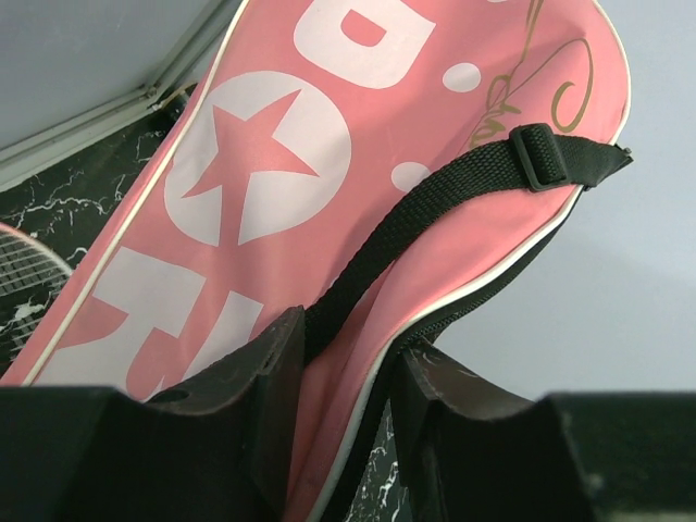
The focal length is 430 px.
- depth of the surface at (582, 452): 3.3 centimetres
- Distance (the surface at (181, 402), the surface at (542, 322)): 74.1 centimetres
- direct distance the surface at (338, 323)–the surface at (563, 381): 77.9 centimetres
